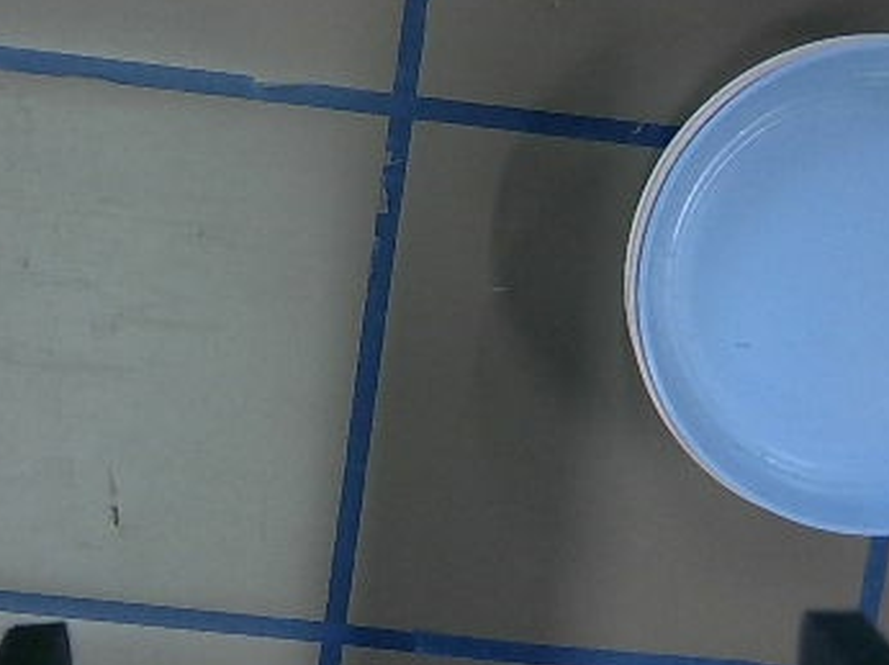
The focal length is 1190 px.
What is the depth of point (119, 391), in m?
0.522
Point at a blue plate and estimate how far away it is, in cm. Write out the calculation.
Position in the image: (880, 265)
Opposite edges: (877, 37), (877, 532)
Size in pixels = 532 − 37 = 495 px
Real size ≈ 21.0 cm
Depth = focal length × real size ÷ size in pixels = 1190 × 21.0 ÷ 495 = 50.5 cm
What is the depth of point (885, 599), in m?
0.546
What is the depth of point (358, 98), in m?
0.509
